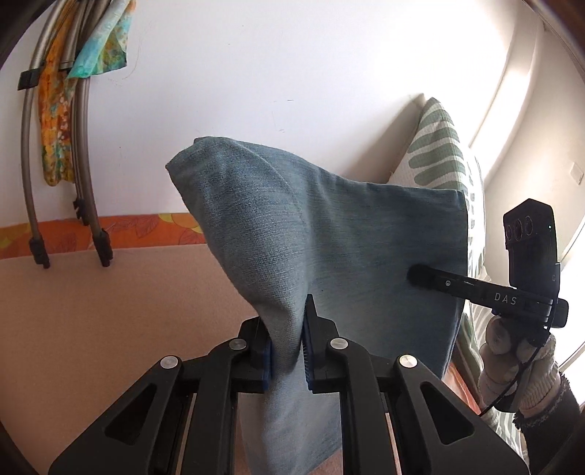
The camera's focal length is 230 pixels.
| closer to viewer the surface at 372,152 vs the surface at 218,306 | surface at 218,306 |
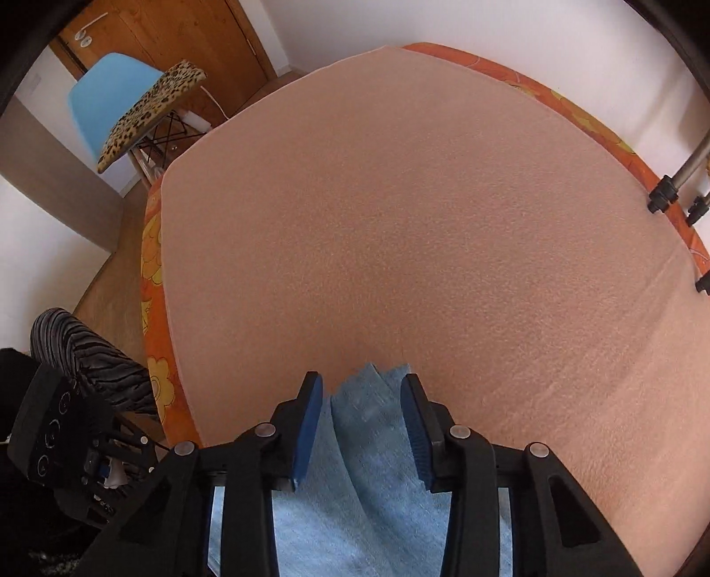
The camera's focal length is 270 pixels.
| closer to viewer the surface at 152,213 vs the surface at 206,244 | surface at 206,244 |
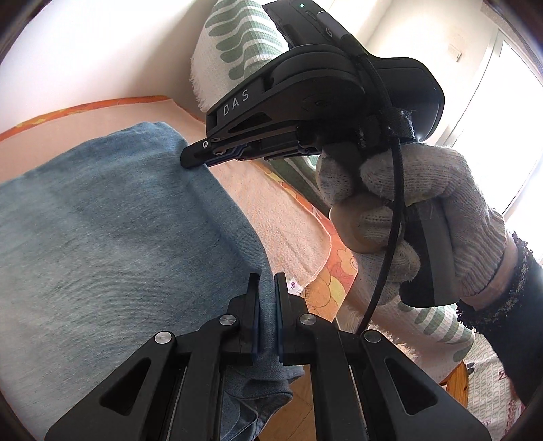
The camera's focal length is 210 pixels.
| closer to viewer the surface at 312,119 vs the surface at 161,109 | surface at 312,119 |
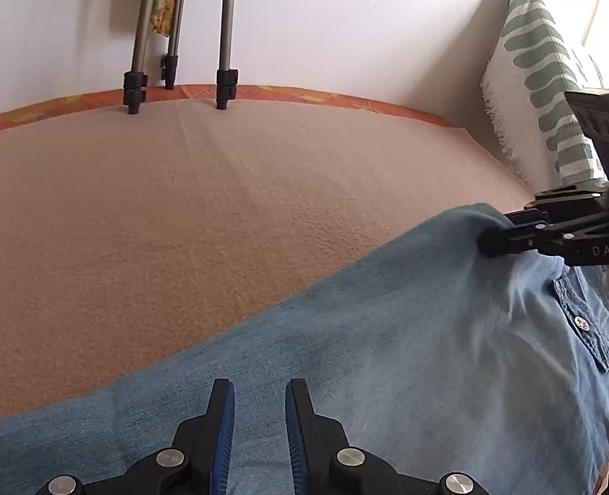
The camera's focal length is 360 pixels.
| closer to viewer the surface at 345,209 vs the surface at 103,415 | surface at 103,415 |
